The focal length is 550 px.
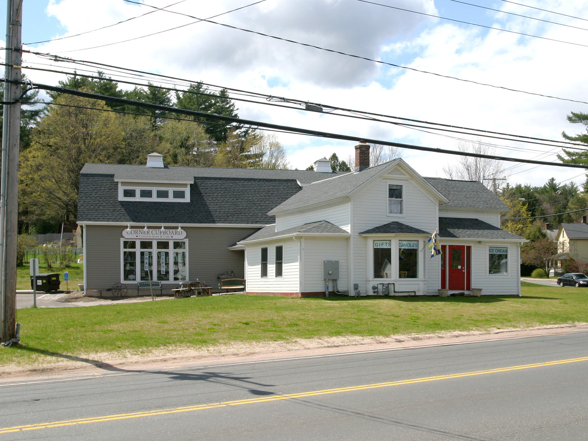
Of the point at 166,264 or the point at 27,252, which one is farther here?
the point at 27,252

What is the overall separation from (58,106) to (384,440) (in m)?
49.6

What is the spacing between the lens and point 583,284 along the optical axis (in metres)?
43.7

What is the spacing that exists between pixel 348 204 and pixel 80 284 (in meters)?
17.0

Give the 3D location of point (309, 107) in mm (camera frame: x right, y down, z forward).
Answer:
(404, -3021, 14675)

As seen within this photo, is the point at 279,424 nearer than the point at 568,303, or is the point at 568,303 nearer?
the point at 279,424

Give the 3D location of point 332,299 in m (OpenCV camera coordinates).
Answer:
(1.61, 3.32, 23.07)

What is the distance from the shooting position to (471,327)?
16.9m

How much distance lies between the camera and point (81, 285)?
97.7 feet

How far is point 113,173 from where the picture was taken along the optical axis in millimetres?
32098

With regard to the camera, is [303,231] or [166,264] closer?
[303,231]

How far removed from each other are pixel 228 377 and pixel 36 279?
24.9 meters

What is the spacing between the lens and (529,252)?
61282 millimetres

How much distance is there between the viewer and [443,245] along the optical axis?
2627 cm

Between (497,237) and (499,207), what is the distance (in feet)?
10.6

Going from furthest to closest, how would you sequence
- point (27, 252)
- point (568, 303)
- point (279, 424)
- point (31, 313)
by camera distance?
point (27, 252) > point (568, 303) > point (31, 313) > point (279, 424)

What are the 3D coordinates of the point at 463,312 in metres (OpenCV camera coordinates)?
(6.19, 3.37, 19.85)

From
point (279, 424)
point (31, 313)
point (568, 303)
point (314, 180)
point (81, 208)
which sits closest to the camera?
point (279, 424)

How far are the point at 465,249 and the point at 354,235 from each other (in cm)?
620

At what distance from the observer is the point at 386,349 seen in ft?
44.1

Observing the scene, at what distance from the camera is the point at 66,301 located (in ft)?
88.5

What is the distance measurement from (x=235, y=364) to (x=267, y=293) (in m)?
15.1

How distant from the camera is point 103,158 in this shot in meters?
49.1
